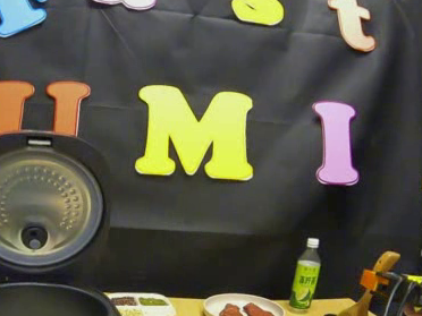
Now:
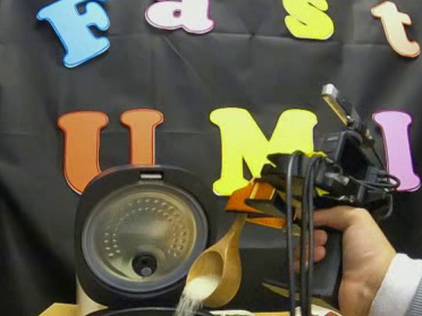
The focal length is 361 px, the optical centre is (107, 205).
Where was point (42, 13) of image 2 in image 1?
out of view
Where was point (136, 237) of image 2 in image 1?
[25, 206]
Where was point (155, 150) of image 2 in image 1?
[79, 123]
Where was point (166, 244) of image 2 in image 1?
[57, 216]
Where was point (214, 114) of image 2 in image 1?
[144, 91]
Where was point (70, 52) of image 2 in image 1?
[5, 22]
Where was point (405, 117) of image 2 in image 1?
[348, 110]
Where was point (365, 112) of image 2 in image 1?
[306, 101]
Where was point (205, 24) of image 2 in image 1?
[147, 1]
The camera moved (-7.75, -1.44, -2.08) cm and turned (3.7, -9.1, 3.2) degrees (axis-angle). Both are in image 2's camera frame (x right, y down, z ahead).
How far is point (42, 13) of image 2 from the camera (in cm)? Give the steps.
Same point in image 1: out of view, so can't triangulate
Estimated depth ≈ 111.6 cm
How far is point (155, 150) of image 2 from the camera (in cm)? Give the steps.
Same point in image 1: (79, 123)
Lens distortion: too large to triangulate
Estimated depth ≈ 103.9 cm
